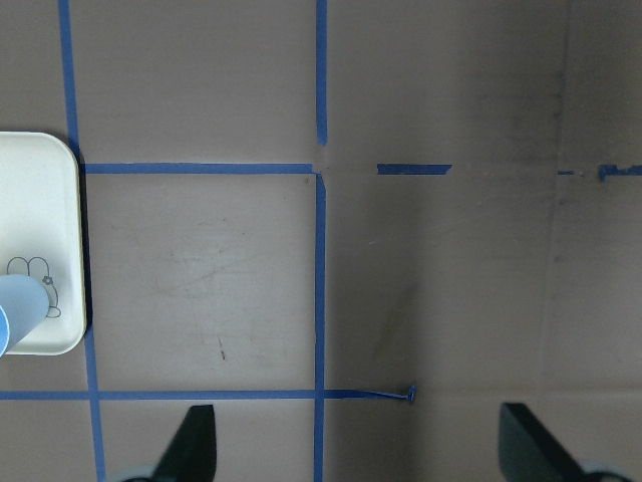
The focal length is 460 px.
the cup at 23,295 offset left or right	Left: 294 millimeters
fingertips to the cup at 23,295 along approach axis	274 millimeters
